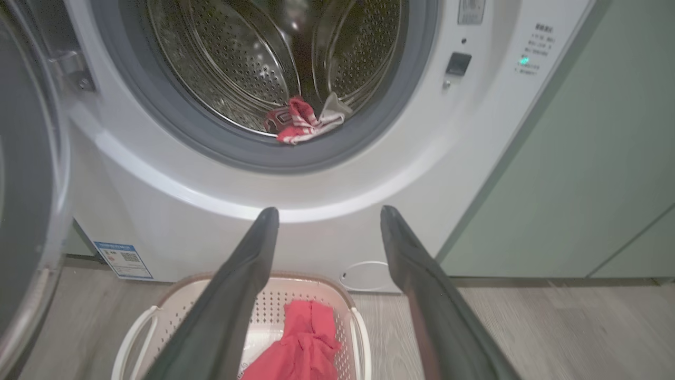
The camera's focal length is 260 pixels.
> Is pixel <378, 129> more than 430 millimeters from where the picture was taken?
No
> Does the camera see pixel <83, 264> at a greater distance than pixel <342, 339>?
Yes
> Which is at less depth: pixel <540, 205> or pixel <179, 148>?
Pixel <179, 148>
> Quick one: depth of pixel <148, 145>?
Roughly 334 millimeters
